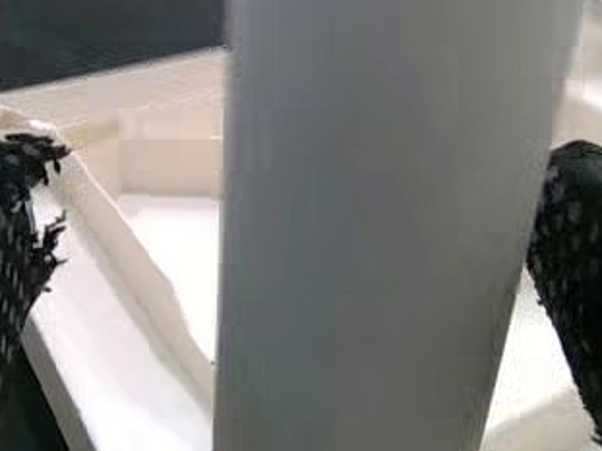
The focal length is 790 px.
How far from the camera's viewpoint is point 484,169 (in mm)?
73

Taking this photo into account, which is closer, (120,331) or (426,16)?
(426,16)

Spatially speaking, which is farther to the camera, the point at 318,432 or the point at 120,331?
the point at 120,331

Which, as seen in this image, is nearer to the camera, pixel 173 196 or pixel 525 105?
pixel 525 105

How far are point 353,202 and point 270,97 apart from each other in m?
0.01

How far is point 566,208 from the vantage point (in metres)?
0.09

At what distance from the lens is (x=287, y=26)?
0.07 metres

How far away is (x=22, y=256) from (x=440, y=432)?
0.05m

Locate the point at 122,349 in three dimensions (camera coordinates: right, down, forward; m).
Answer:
(-0.061, 0.042, 0.267)

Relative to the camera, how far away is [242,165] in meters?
0.08

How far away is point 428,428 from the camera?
88 millimetres

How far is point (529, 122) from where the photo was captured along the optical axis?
73 mm

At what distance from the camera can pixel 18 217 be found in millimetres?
85

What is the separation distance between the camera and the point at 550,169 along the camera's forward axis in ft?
0.30

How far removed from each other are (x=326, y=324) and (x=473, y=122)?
0.080 ft

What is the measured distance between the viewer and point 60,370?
0.26 meters

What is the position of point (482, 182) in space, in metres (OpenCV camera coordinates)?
(0.017, -0.004, 0.074)

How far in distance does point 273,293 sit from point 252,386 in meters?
0.01

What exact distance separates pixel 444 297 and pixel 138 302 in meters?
0.22

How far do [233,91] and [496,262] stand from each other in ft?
0.10

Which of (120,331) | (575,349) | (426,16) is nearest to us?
(426,16)

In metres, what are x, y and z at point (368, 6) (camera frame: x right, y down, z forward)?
(0.006, -0.018, 0.064)

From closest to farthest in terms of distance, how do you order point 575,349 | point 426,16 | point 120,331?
point 426,16, point 575,349, point 120,331
